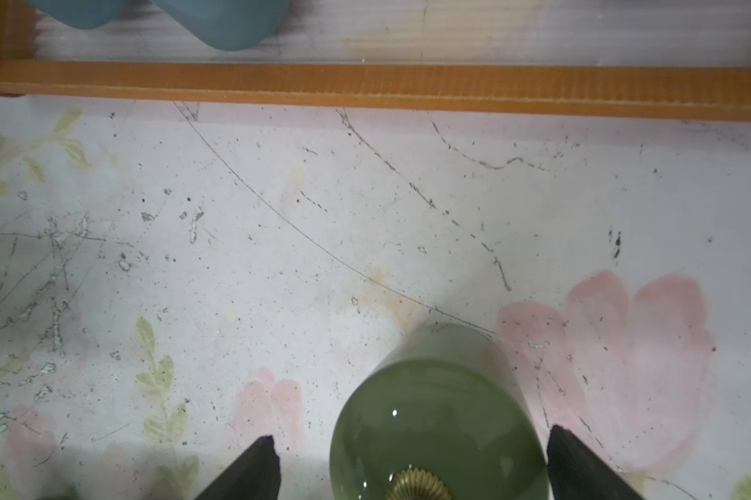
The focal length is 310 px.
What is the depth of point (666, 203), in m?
0.16
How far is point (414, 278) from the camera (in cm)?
18.5
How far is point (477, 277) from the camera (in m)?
0.18
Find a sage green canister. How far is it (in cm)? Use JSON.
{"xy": [438, 460], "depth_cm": 8.8}
